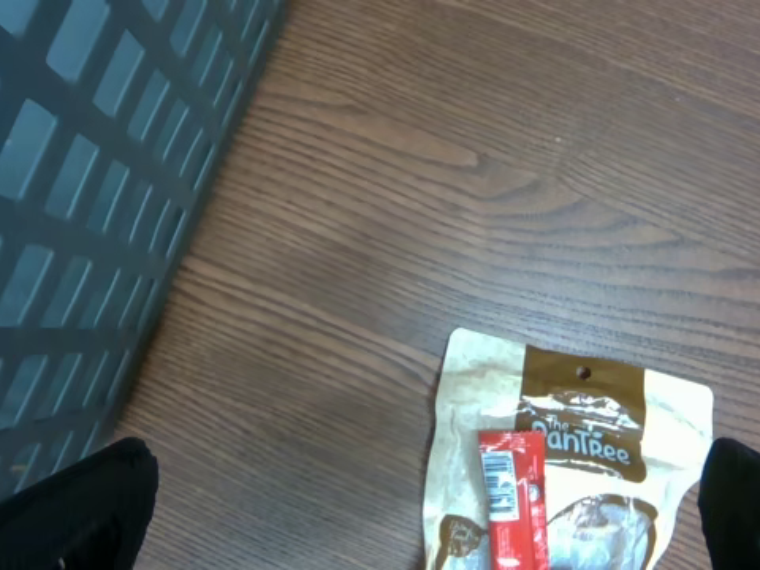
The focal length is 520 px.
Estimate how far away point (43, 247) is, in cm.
16.4
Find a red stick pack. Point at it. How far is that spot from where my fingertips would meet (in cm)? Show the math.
Where the fingertips would meet: at (415, 468), depth ≈ 9.5 cm
Red stick pack: at (510, 448), depth ≈ 26.1 cm
Ahead = object depth − fingertip depth = 26.1 − 9.5 = 16.6 cm
Right of the fingertips ≈ 4.7 cm
Down from the fingertips ≈ 4.9 cm
Distance = √(ahead² + right² + down²) = √(16.6² + 4.7² + 4.9²) = 17.9 cm
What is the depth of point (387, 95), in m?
0.31
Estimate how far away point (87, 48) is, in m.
0.15
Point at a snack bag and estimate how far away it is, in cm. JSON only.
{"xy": [624, 418], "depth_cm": 27.7}
